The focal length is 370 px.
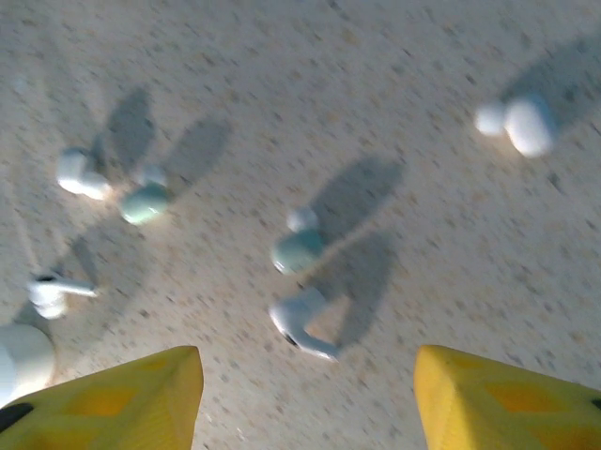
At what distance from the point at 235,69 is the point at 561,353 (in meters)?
0.17

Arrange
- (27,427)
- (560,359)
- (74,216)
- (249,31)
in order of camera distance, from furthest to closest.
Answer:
(74,216) → (249,31) → (560,359) → (27,427)

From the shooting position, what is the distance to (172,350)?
0.09m

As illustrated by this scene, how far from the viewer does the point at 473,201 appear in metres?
0.14

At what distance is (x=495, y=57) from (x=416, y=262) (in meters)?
0.08

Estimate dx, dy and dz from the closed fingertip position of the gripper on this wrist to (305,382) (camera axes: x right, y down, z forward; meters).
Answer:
(0.000, 0.031, 0.063)

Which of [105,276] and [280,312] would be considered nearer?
[280,312]

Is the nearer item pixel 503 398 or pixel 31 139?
pixel 503 398

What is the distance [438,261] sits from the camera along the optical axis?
143mm

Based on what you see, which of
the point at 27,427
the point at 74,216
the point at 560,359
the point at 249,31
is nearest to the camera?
the point at 27,427

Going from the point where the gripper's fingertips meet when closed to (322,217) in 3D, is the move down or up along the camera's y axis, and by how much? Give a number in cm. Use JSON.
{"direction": "up", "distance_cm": 4.0}

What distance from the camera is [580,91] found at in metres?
0.13

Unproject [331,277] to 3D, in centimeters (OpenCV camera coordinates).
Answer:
(1.3, 2.0, 15.3)

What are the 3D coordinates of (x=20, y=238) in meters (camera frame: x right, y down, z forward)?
(-0.148, 0.005, 0.191)

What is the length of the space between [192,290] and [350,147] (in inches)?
3.73

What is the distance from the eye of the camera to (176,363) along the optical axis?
79mm

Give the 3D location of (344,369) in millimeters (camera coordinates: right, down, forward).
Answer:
(18, 59, 152)

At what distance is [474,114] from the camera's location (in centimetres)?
14.1

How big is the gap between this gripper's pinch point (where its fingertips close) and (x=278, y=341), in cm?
6.8

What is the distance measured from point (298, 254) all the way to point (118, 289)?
0.312 ft

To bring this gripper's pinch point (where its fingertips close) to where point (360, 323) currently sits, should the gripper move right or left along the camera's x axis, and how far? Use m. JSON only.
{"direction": "right", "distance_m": 0.022}

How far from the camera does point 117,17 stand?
17.7 cm

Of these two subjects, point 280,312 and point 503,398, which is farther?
point 280,312

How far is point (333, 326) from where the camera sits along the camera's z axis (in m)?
0.15

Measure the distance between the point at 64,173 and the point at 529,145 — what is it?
194mm

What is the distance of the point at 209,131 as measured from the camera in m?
0.17
